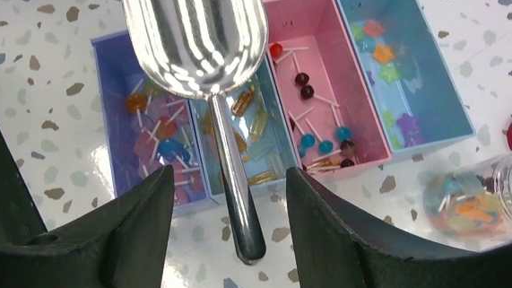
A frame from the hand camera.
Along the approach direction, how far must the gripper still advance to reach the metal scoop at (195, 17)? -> 5.4 cm
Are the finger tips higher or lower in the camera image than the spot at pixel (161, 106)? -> lower
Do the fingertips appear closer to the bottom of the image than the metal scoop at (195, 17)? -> yes
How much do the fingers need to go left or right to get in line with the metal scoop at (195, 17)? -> 1.4 cm to the left
